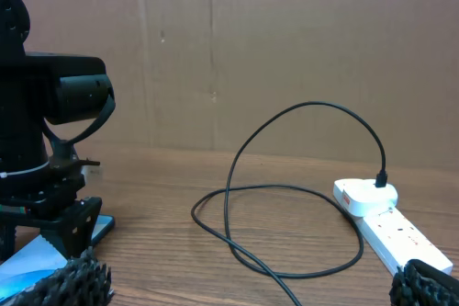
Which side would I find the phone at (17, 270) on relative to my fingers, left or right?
left

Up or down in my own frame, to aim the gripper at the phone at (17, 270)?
down

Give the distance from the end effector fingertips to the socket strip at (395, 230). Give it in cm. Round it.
approx. 33 centimetres

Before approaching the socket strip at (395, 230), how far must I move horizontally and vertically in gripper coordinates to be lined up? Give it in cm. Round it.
right: 17 centimetres and down: 16 centimetres

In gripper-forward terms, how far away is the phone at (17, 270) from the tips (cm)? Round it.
approx. 17 centimetres

